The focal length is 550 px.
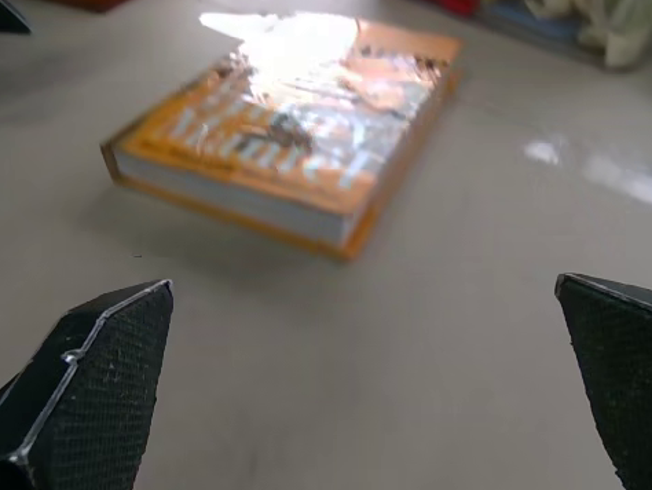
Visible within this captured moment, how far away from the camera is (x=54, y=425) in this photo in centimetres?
6.0

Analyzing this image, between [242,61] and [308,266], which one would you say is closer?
[308,266]

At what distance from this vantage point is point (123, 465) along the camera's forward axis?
0.076 meters

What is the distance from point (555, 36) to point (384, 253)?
0.261 metres

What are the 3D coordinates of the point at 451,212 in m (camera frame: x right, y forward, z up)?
(0.063, 0.274, 0.016)

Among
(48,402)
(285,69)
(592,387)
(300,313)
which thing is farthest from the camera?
(285,69)

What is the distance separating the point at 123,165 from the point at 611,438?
25.1 cm

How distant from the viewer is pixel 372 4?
462 millimetres

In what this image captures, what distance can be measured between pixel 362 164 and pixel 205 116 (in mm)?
93

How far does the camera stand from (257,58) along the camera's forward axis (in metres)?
0.338

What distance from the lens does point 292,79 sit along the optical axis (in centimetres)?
31.8

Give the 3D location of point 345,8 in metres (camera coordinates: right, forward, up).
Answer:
(0.017, 0.457, 0.202)

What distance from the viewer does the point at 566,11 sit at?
389 millimetres

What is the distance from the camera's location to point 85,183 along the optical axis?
0.285m

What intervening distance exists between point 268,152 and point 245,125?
0.089ft

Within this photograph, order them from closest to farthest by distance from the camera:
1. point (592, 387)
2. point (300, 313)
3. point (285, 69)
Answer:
point (592, 387) < point (300, 313) < point (285, 69)

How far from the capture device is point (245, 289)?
236mm

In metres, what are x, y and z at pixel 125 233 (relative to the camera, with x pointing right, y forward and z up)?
(-0.097, 0.259, 0.006)

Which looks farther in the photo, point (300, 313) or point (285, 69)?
point (285, 69)

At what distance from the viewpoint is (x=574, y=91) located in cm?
36.6

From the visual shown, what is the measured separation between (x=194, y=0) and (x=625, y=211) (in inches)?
14.97

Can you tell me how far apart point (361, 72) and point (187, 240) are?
0.495 feet

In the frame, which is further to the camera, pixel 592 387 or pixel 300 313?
pixel 300 313
